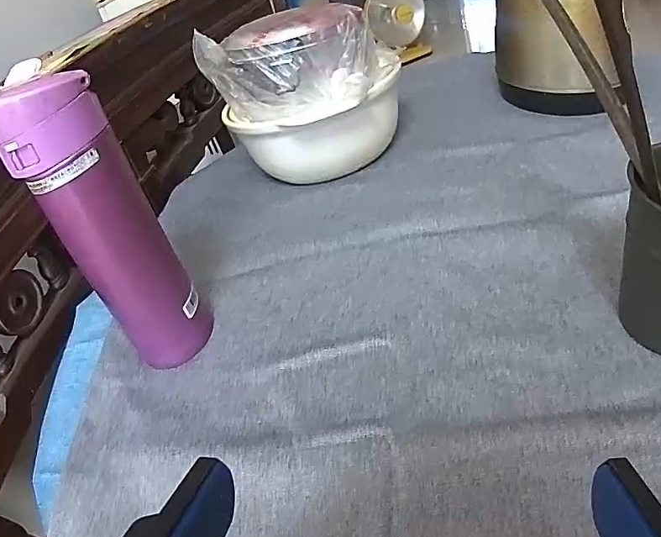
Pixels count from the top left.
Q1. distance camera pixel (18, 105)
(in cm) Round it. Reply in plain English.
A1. Pixel (18, 105) appears at a camera distance of 23 centimeters.

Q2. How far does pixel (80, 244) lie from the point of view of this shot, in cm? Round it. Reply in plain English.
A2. Pixel (80, 244) has a depth from the camera of 29 centimeters.

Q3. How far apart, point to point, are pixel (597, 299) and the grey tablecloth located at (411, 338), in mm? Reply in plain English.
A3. The real-world distance between pixel (597, 299) and the grey tablecloth located at (411, 338) is approximately 122 millimeters.

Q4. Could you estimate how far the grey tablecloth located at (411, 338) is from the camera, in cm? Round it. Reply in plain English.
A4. From the lens, the grey tablecloth located at (411, 338) is about 32 centimeters away.

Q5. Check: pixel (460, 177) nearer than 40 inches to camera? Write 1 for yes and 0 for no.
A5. 1

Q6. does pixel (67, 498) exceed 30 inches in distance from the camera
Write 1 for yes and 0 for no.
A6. 0

